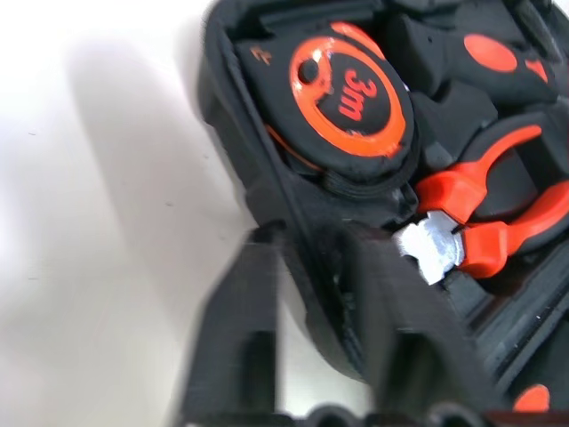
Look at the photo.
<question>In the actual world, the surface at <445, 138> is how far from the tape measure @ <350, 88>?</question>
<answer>Approximately 4.4 centimeters.</answer>
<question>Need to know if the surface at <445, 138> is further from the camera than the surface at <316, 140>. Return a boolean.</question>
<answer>True</answer>
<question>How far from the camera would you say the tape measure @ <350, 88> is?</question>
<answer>Approximately 11.6 centimeters.</answer>
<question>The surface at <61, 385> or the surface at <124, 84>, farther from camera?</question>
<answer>The surface at <124, 84>.</answer>
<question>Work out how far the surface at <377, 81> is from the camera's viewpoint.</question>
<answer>Approximately 12.2 centimeters.</answer>
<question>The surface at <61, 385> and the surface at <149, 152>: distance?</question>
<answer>Approximately 7.3 centimeters.</answer>
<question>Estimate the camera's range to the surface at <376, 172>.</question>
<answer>Approximately 10.9 centimeters.</answer>
